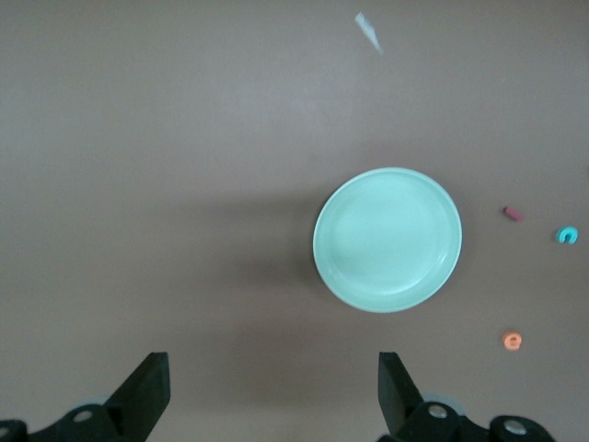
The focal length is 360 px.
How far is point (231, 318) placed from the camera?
1.712 ft

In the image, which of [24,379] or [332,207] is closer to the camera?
[332,207]

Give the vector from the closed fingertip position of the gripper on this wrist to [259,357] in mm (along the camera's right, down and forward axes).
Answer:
(-47, 137, 372)

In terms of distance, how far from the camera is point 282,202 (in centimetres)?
48.4

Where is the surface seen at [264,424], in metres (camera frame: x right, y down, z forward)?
(-0.052, 0.315, 0.561)

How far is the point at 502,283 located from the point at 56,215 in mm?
637

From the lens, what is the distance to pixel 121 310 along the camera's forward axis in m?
0.519

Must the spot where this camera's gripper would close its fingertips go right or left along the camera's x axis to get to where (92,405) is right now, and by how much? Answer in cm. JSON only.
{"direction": "left", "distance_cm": 5.3}

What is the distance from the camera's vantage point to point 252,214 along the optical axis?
1.601 ft

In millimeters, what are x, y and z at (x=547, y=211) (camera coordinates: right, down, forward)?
(345, -19, 487)

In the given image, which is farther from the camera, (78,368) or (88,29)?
(78,368)

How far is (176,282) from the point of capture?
0.510 m

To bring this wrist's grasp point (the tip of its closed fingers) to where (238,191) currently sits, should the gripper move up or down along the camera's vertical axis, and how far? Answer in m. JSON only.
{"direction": "up", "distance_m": 0.107}

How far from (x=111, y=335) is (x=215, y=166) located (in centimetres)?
30.1

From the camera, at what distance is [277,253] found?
50.0cm

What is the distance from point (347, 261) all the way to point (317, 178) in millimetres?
122

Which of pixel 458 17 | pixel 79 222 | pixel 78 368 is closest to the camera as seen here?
pixel 458 17

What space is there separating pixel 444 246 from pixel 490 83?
0.217 meters

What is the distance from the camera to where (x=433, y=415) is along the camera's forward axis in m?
0.102

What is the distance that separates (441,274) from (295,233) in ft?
0.679

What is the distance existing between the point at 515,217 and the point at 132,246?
0.534 meters

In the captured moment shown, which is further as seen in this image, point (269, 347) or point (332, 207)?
point (269, 347)

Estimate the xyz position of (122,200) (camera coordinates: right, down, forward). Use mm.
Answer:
(-238, -34, 484)

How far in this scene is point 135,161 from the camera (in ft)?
1.550

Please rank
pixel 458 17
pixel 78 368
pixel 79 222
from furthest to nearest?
pixel 78 368, pixel 79 222, pixel 458 17

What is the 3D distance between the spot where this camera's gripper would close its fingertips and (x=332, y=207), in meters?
0.322

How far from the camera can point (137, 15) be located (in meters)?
0.433
